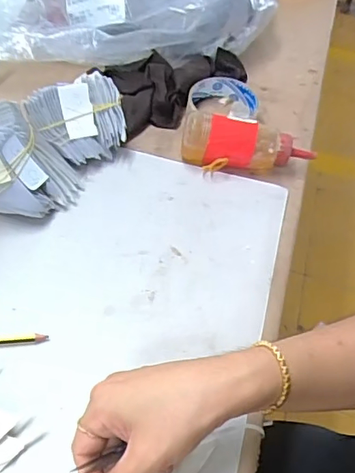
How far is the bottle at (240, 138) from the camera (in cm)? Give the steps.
Endpoints: (183, 127), (315, 156)
Real size ≈ 14.6 cm
Size in the image = √((315 − 183)² + (156 − 127)²) = 135 px
Focal length ≈ 490 px
Distance = focal length × real size / size in the image = 490 × 14.6 / 135 = 53.0 cm
